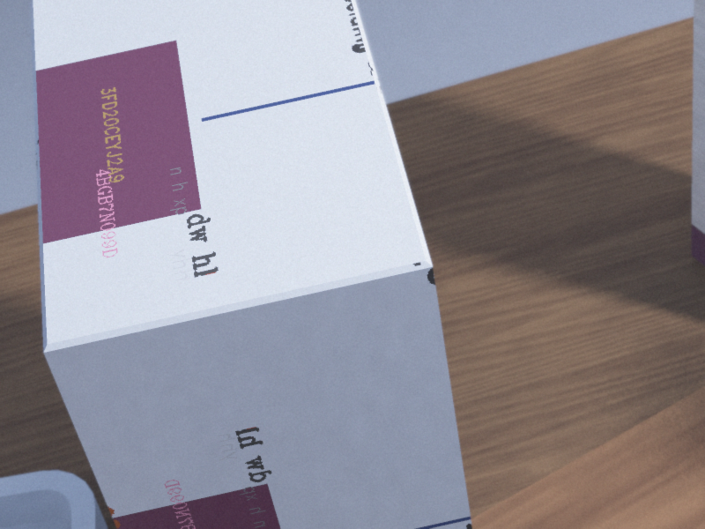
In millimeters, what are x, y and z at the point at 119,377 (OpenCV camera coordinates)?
(-36, 18, 251)

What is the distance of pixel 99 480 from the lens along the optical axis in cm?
26.7

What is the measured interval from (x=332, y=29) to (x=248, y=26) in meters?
0.016

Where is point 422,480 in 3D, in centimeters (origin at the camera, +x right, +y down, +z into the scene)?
(1.2, 3.7, 28.1)

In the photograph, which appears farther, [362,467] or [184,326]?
[362,467]

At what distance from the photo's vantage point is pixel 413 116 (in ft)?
1.912

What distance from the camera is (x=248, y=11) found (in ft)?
0.974

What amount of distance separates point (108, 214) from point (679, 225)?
0.301 metres

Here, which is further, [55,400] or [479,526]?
[55,400]

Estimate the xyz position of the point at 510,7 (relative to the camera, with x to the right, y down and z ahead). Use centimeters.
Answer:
(16.4, -26.7, 168.0)

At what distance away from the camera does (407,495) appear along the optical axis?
28.4 centimetres

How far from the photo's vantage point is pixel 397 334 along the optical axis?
255 millimetres

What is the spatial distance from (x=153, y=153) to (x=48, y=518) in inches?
8.96

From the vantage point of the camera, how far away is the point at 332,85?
0.278m

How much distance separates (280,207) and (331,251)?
1.4 cm

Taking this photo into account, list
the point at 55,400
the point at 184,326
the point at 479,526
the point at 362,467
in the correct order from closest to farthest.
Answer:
the point at 184,326 → the point at 362,467 → the point at 479,526 → the point at 55,400

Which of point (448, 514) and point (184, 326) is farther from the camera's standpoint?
point (448, 514)

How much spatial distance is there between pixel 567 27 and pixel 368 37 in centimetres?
20.5

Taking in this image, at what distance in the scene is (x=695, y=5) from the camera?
444mm

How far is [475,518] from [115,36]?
0.688ft

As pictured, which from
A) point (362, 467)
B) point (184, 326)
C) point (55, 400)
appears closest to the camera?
point (184, 326)

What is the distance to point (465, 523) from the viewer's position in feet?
0.958

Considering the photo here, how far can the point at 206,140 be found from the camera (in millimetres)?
273
